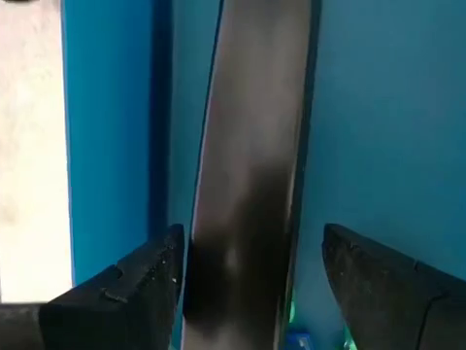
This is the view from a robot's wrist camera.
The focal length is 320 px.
### For pointing straight at the black stapler @ (248, 146), is the needed shift up or down in the camera frame?
Up.

